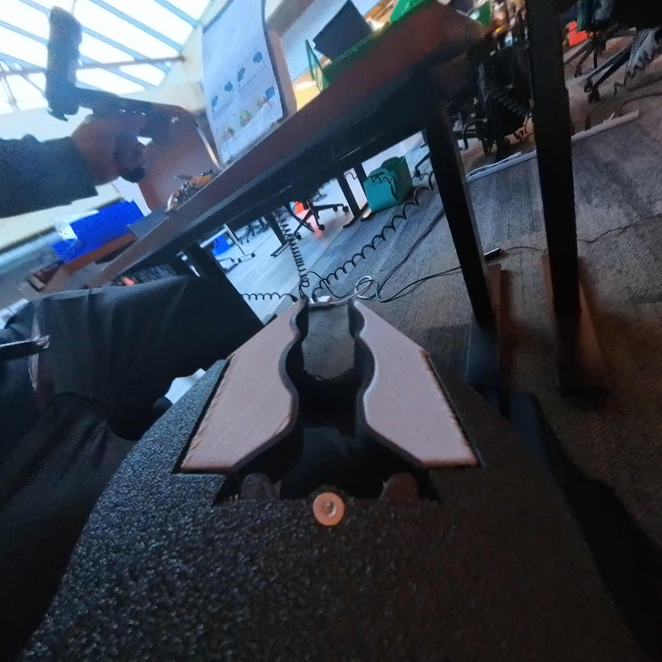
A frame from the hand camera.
Input: Next, the distance between the carpet at (609, 233) and the spot at pixel (174, 316).
[A] 126.9 cm
[B] 260.9 cm
Output: [A]
Input: distance from camera to the carpet at (609, 233)?
[A] 89.4 cm
[B] 132.9 cm
Output: [A]
Input: does the camera sit more than 70 cm from the spot at pixel (141, 379)
[A] No
[B] Yes
Output: [A]
Input: Looking at this photo, is the spot at pixel (157, 216) farther from the camera than the spot at pixel (196, 628)?
[A] Yes
[B] No
Output: [A]
Input: Does the spot at pixel (219, 313) fall at a range of less than 30 cm from the camera?
[A] Yes
[B] No
Output: [B]
